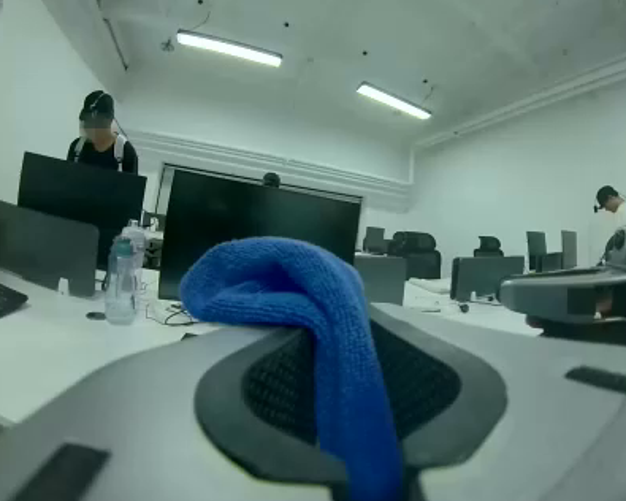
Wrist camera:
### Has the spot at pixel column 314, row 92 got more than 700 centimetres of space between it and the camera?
No.

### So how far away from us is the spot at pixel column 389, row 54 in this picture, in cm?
The depth is 231.7 centimetres.

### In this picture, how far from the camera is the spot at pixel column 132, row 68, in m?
Estimated at 2.692 metres.

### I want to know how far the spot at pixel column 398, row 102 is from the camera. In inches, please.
Around 101.2 inches.

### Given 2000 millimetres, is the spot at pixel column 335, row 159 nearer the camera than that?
No.

